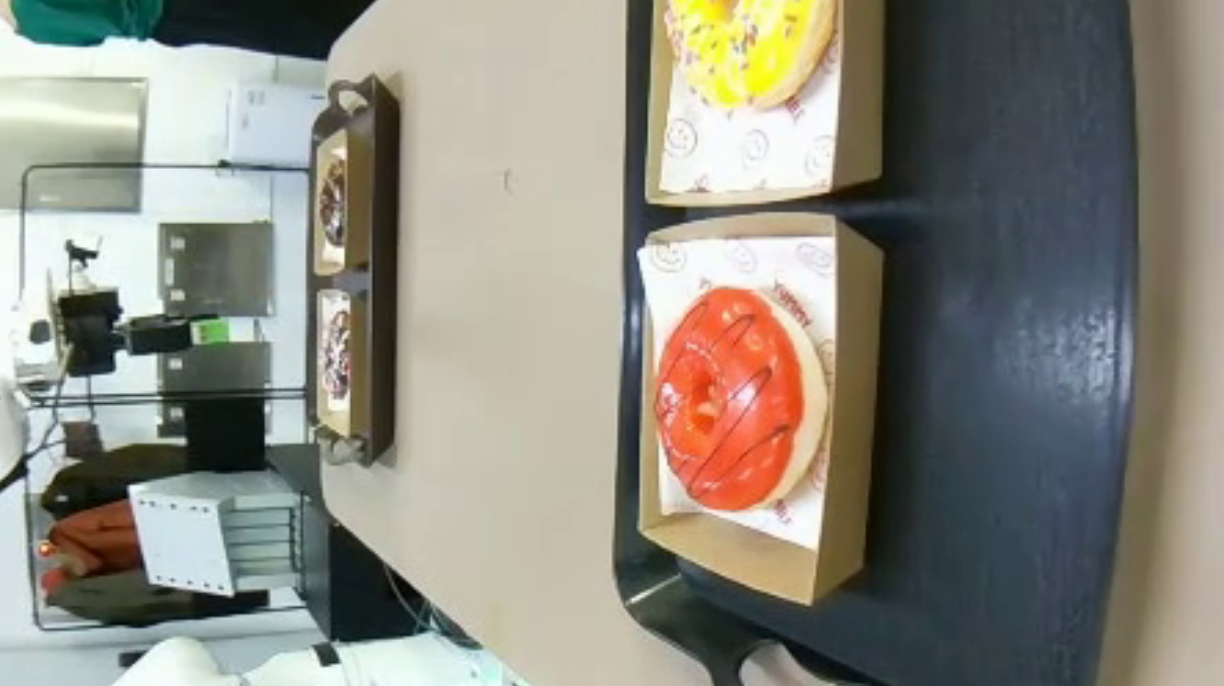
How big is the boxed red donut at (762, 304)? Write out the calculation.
True size ≈ 15.2 cm
Edges: (760, 216), (760, 590)
Apparent size = 590 - 216 = 374 px
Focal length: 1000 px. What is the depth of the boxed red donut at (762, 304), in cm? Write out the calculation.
Distance from the camera = focal length · true size / apparent size = 1000 · 15.2 / 374 = 40.6 cm
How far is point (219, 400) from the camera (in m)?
2.77
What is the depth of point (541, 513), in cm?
66.8
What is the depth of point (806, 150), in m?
0.37
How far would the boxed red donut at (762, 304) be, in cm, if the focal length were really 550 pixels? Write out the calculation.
Distance from the camera = focal length · true size / apparent size = 550 · 15.2 / 374 = 22.4 cm
